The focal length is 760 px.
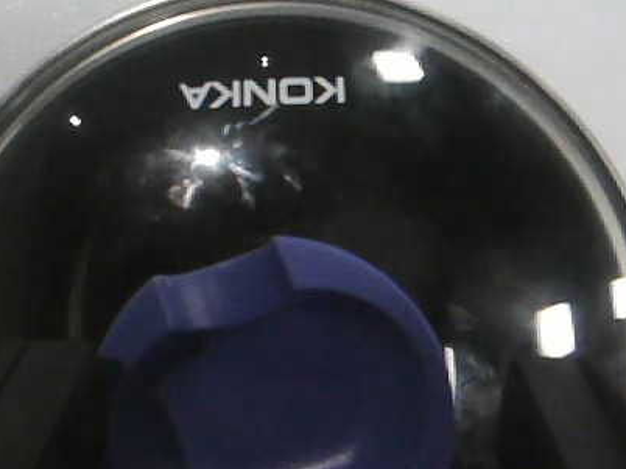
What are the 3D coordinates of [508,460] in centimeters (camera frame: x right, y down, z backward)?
(2.7, 3.1, -10.8)

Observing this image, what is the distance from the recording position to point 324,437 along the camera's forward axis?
132 millimetres

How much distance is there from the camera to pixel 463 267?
0.174 metres

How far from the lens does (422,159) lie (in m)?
0.173

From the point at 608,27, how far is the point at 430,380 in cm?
18.2

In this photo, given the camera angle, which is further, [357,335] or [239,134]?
[239,134]

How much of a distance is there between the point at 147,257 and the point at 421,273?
6.2 cm

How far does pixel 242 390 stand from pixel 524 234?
0.077 metres

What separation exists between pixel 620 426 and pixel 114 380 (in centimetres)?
7.7

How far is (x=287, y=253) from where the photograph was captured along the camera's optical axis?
0.127 m

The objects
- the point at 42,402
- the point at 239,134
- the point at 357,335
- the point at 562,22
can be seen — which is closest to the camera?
the point at 42,402

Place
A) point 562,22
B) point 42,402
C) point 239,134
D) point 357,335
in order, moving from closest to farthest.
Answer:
point 42,402 → point 357,335 → point 239,134 → point 562,22

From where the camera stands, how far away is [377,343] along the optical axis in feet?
0.422

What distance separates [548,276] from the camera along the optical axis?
173 millimetres

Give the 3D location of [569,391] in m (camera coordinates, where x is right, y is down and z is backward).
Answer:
(0.033, 0.020, -0.101)

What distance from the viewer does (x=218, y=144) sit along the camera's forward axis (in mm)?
172

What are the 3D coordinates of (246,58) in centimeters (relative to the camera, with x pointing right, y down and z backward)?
(-1.5, -4.0, -17.1)

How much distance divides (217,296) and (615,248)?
93 millimetres

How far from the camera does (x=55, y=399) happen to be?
3.70 inches

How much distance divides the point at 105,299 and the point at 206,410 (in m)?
0.055

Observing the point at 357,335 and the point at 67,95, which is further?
the point at 67,95

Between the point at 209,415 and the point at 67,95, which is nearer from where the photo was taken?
the point at 209,415

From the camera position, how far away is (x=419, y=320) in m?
0.127
